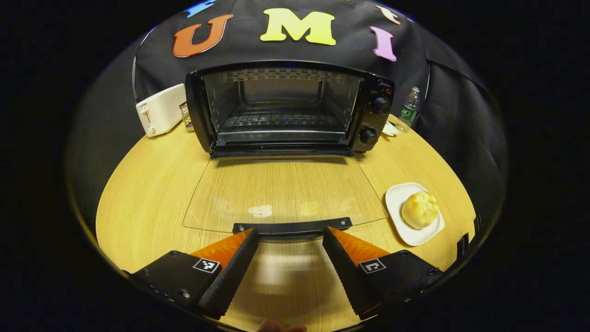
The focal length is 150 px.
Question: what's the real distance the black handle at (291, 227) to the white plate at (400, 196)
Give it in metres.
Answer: roughly 0.201 m

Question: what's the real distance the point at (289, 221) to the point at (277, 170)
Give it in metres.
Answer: roughly 0.101 m

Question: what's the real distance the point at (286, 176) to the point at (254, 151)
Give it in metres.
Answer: roughly 0.071 m

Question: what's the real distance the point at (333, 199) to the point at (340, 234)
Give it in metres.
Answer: roughly 0.087 m

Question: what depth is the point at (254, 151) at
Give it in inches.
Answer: Roughly 9.3 in.

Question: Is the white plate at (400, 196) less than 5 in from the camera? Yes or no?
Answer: No

